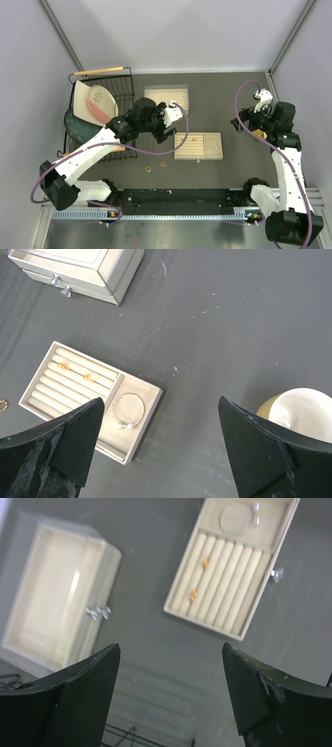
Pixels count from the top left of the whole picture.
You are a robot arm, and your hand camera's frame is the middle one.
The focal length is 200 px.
Can you see if the beige tray at (49,395) is left of the fingertips? Answer: Yes.
